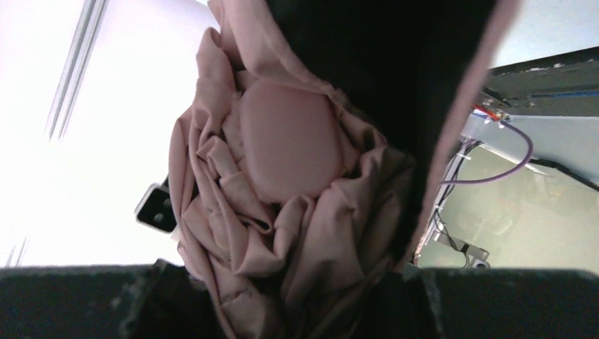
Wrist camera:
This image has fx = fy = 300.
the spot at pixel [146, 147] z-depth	817 millimetres
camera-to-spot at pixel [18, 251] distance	825 millimetres
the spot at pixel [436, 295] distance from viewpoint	32 millimetres
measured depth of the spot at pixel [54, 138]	782 millimetres
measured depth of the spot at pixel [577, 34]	248 millimetres
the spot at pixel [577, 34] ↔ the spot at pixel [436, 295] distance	329 millimetres
